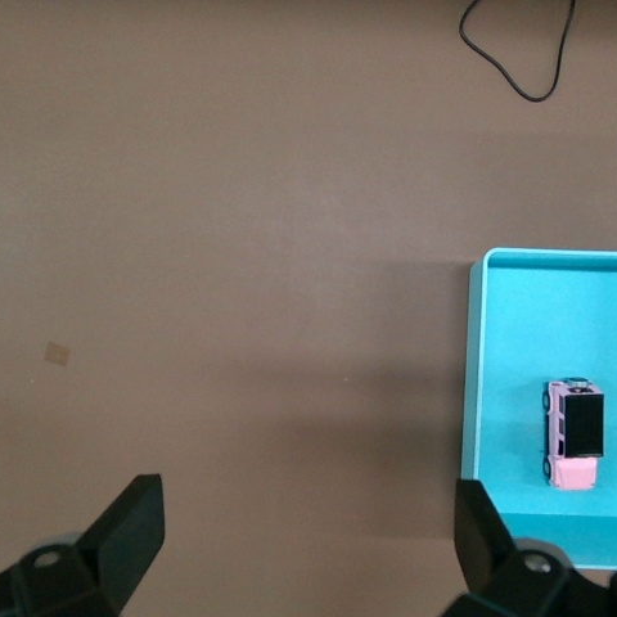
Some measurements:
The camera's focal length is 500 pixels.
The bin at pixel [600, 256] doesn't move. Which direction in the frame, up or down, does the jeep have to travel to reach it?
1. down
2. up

2.

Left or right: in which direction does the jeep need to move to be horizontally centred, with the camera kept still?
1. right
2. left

2.

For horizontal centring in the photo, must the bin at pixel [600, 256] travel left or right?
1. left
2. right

1.

